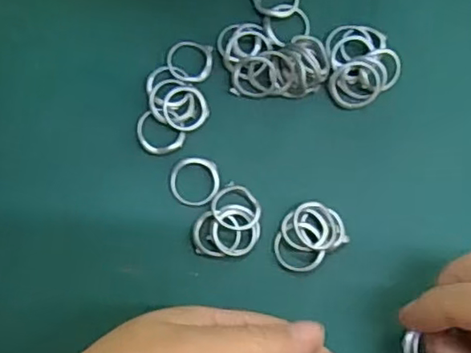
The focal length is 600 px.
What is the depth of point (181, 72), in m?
0.27
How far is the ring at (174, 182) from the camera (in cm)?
26.5
